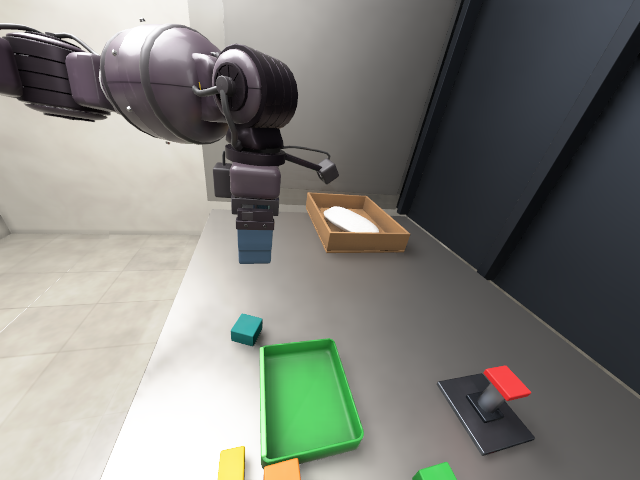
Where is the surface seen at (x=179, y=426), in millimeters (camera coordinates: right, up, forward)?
(-172, -228, 284)

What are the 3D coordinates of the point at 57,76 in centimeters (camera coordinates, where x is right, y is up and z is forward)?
(-35.9, 22.4, 31.8)

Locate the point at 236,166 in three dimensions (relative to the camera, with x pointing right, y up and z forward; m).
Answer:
(-0.087, 0.077, 0.242)

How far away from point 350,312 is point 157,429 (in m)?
0.341

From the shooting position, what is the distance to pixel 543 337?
502 mm

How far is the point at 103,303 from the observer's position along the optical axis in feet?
4.289

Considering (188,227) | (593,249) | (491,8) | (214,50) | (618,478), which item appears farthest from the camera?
(188,227)

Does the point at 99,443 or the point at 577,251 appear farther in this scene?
the point at 99,443

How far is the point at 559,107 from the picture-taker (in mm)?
594

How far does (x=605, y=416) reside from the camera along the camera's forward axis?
36.9 centimetres

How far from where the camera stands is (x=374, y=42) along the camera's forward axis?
33.73 inches

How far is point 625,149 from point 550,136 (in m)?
0.153

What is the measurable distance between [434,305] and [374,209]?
46.2 cm

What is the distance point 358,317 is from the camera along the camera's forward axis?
0.478 m

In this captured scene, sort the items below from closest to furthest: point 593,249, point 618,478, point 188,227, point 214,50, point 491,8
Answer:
1. point 214,50
2. point 618,478
3. point 593,249
4. point 491,8
5. point 188,227

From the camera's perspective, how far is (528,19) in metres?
0.663

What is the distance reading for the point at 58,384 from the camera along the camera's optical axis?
3.091 feet

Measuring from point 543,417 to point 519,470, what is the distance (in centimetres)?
11.0

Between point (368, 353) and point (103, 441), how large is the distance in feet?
3.492

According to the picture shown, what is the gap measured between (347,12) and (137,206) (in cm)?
192.0

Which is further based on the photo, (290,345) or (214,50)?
(290,345)

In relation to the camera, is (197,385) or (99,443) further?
(99,443)

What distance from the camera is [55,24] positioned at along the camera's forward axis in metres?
1.275
